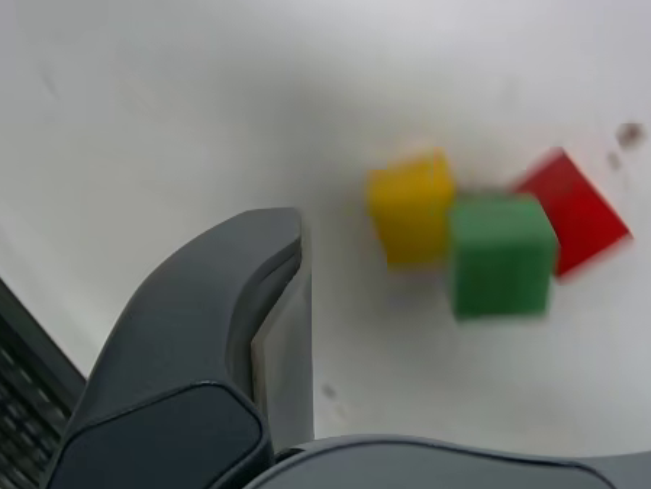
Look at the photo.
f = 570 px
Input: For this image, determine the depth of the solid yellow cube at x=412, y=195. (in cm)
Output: 27.4 cm
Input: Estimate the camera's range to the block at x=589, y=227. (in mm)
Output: 273 mm
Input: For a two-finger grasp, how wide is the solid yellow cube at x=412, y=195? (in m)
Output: 0.039 m
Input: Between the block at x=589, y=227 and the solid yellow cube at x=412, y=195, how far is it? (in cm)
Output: 8.7 cm
